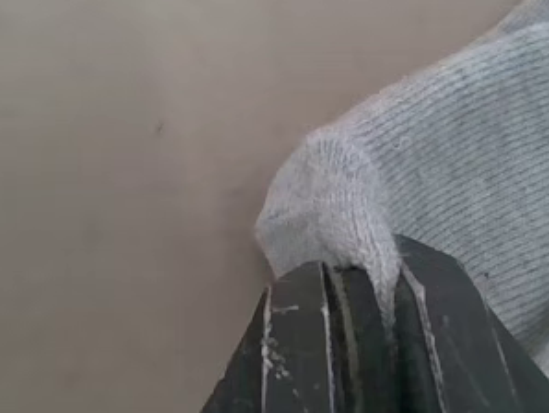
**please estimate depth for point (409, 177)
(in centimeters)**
About 10 cm from the camera.

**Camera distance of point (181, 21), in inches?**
Around 7 in.

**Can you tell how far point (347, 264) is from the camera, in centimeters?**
Roughly 8 cm from the viewpoint.

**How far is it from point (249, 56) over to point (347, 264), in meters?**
Just about 0.09 m.

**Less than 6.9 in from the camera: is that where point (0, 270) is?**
Yes

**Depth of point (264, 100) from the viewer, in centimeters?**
Depth: 16 cm.

